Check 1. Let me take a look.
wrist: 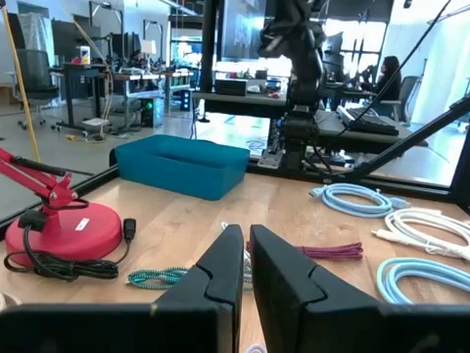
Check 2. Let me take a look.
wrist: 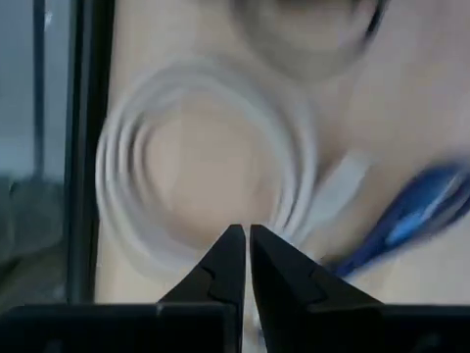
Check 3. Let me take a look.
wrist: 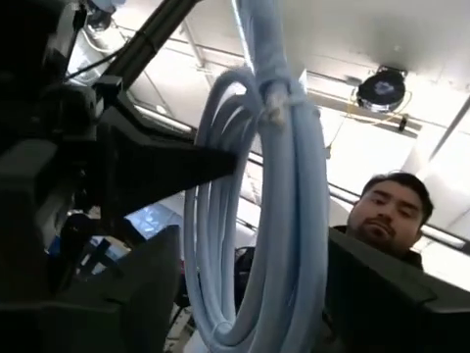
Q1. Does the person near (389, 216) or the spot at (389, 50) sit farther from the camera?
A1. spot at (389, 50)

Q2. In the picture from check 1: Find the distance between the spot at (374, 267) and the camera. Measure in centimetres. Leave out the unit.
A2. 44.7

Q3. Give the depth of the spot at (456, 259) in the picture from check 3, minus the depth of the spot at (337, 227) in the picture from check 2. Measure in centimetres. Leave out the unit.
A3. 346.9

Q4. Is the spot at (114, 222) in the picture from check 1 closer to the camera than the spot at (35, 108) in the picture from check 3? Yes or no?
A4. No

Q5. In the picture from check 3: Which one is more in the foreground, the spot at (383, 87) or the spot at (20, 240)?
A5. spot at (20, 240)

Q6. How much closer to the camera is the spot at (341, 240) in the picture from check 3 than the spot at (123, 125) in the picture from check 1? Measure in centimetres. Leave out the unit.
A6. 317.0

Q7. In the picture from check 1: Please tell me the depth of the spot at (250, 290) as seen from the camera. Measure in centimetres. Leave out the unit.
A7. 37.3

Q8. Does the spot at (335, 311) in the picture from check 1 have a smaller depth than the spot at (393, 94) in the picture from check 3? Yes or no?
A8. Yes

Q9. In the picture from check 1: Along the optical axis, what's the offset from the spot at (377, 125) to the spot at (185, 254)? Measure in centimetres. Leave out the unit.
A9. -64.1

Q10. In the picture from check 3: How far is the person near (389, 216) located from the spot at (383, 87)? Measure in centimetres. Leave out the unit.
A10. 202.9

